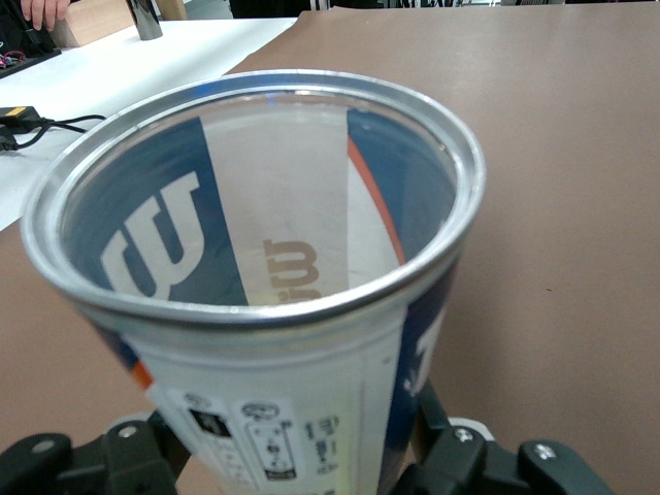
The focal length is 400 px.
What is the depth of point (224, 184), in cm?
14.6
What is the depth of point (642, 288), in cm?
30.3
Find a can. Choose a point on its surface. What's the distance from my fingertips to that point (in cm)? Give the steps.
Where the fingertips would meet: pixel (308, 403), depth ≈ 16.4 cm
Can: pixel (255, 231), depth ≈ 16.0 cm
Forward = object depth - fingertip depth = 16.0 - 16.4 = -0.4 cm
Right of the fingertips ≈ -2.1 cm
Down from the fingertips ≈ -7.0 cm
Total distance = sqrt(forward^2 + right^2 + down^2) = sqrt((-0.4)^2 + (-2.1)^2 + (-7.0)^2) = 7.3 cm
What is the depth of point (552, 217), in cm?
37.4
